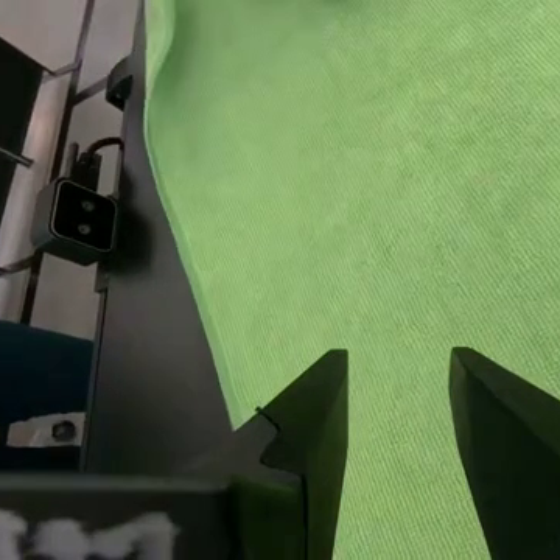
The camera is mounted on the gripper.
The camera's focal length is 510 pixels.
The towel at (521,179) is the target. How far do I shift sideways and vertically to align? (Unit: centimeters) Use a full sentence.
Answer: For the TCP to aim directly at the towel at (521,179), the required in-plane correction is 6.5 centimetres right and 2.0 centimetres up.
How far must I push the gripper forward so the fingertips line up with the towel at (521,179)? (Unit: centimeters) Use a full sentence.
Answer: To be level with the towel at (521,179), the gripper must still advance 12.9 centimetres.
